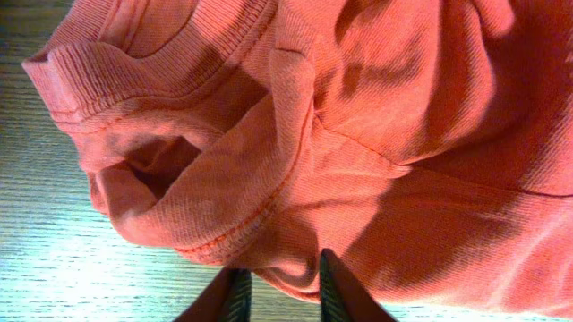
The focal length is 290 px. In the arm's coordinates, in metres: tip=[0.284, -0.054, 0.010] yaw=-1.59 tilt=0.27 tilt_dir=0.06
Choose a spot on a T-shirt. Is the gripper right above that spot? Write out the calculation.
T-shirt: at (293, 128)
Where the gripper would land: (284, 264)
Gap right in the picture ≈ 0.002 m
Gap up in the picture ≈ 0.045 m
Picture right, in the arm's axes = (cos(yaw), sin(yaw)) = (cos(-1.59), sin(-1.59)) = (-0.019, -1.000)
Picture up, in the arm's axes = (-sin(yaw), cos(yaw)) = (1.000, -0.019)
Move = gap right × picture right + gap up × picture up = 0.002 × (-0.019, -1.000) + 0.045 × (1.000, -0.019) = (0.045, -0.003) m
New position = tip + move = (0.284, -0.054) + (0.045, -0.003) = (0.329, -0.057) m
Length of the move = √(0.045² + (-0.003)²) = 0.045 m
Lined up (within 0.02 m)? 0.045 ≥ 0.02, so no
